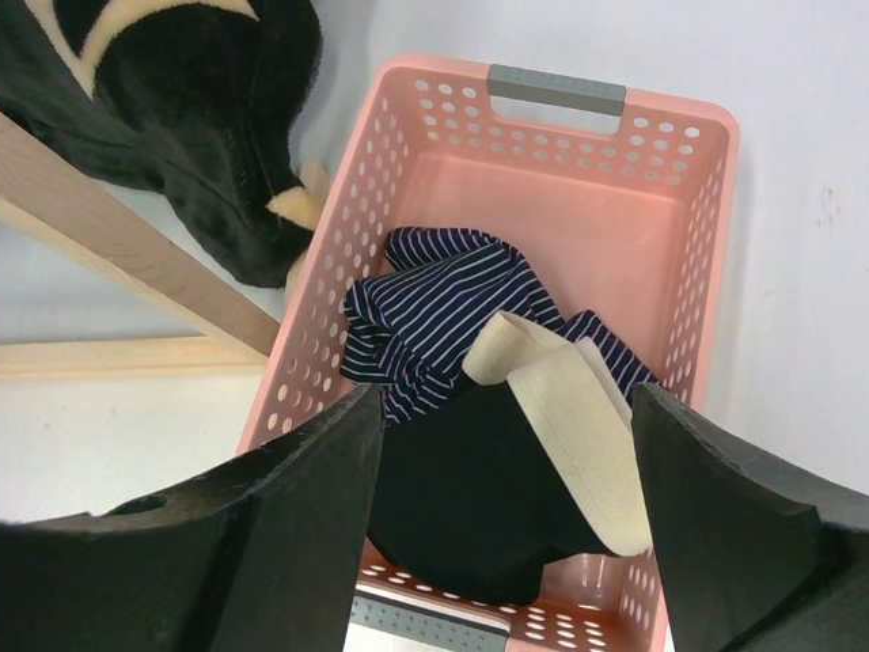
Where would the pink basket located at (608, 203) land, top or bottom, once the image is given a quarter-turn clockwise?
bottom

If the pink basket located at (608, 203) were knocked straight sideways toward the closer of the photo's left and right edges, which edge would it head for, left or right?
right

